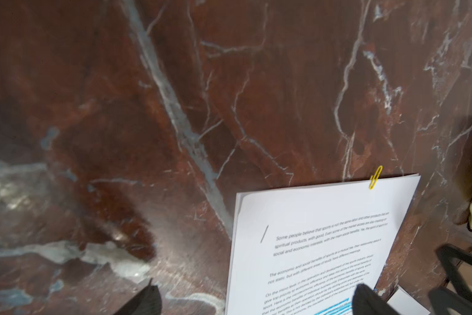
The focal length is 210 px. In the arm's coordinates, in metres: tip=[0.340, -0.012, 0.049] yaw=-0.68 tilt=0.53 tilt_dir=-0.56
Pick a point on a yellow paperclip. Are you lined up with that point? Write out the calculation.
Yellow paperclip: at (378, 170)
Where the gripper would land: (223, 244)
Gap right in the picture: about 0.143 m
Gap up in the picture: about 0.019 m
Picture right, in the arm's axes = (cos(yaw), sin(yaw)) = (cos(-0.68), sin(-0.68)) = (0.778, -0.629)
Picture up, in the arm's axes = (-sin(yaw), cos(yaw)) = (0.629, 0.778)
Move = gap right * picture right + gap up * picture up = 0.143 * (0.778, -0.629) + 0.019 * (0.629, 0.778) = (0.123, -0.075) m
Target = tip + move = (0.340, -0.012) + (0.123, -0.075) = (0.463, -0.087) m
Distance to move = sqrt(0.123^2 + (-0.075)^2) = 0.144 m
Lined up (within 0.02 m)? 0.144 >= 0.02, so no
